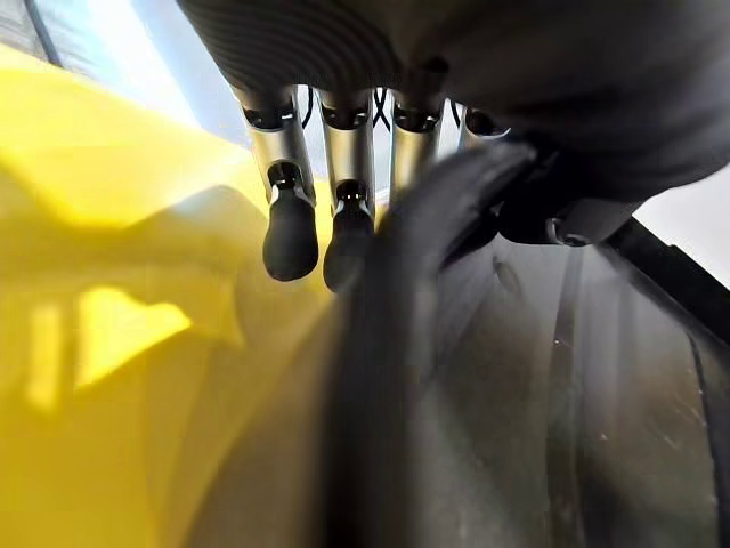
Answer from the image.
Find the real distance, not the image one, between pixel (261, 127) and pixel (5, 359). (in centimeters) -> 9.6 centimeters
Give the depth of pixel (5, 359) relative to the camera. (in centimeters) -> 9.8 centimeters
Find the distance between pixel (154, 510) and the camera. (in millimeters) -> 97 millimeters
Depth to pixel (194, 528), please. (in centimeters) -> 9.6 centimeters
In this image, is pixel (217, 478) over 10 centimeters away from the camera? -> nope
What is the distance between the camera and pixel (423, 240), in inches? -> 2.9 inches
